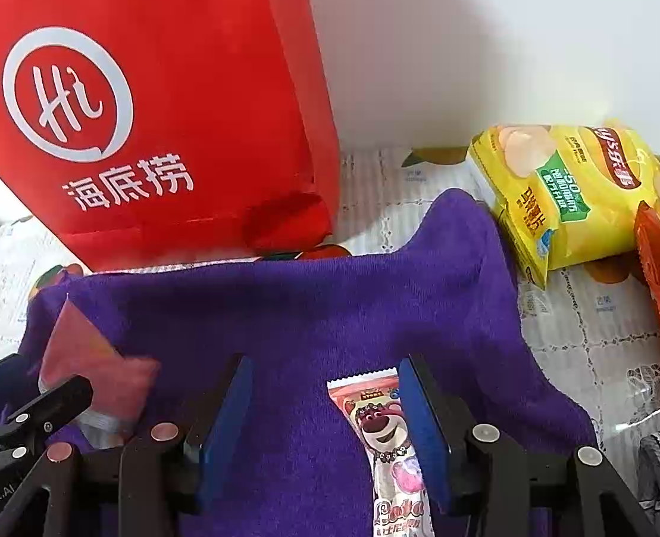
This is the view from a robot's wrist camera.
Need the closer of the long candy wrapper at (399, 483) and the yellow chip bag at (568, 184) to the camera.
long candy wrapper
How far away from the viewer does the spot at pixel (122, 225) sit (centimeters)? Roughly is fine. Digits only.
22
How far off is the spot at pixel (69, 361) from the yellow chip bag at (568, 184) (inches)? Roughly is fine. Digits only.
12
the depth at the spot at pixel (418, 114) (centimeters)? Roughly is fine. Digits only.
27
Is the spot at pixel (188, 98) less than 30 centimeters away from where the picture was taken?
Yes.
